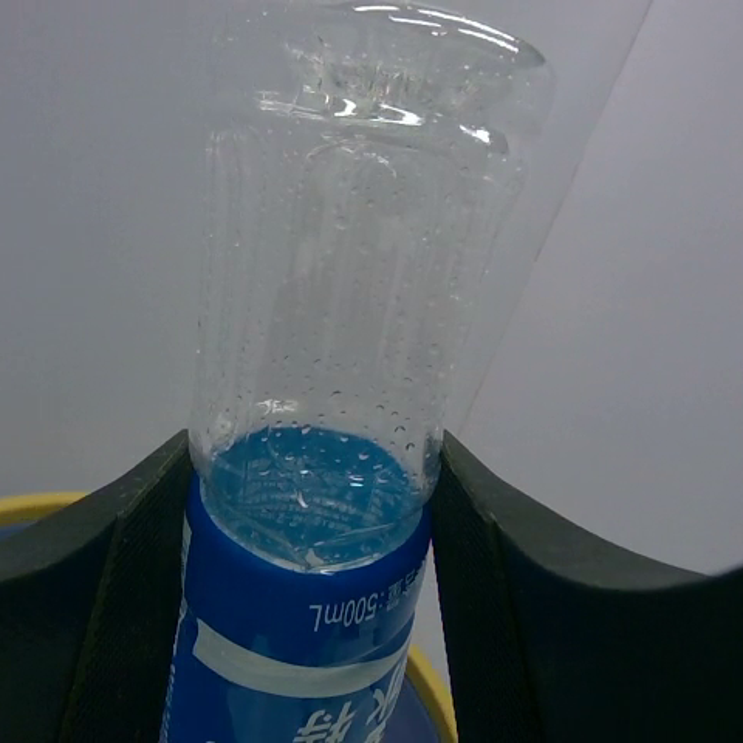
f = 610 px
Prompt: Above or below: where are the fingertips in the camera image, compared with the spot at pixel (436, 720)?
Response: Above.

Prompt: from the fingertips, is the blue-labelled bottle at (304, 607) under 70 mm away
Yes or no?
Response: Yes.

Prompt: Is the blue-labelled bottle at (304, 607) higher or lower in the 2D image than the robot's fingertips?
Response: Lower.

